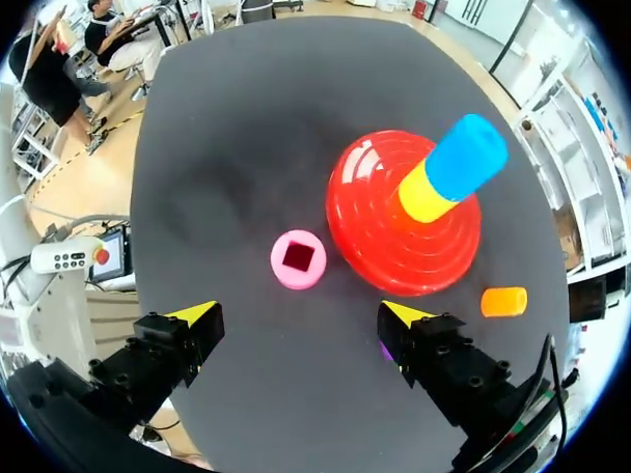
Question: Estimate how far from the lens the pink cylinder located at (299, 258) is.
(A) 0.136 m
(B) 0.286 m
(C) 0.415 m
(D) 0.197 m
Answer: (A)

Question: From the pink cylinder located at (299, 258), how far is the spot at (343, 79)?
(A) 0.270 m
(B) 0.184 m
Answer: (A)

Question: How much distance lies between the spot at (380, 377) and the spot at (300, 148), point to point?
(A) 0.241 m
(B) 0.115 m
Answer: (A)

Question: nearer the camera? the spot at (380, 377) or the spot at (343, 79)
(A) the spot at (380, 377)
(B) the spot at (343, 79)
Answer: (A)

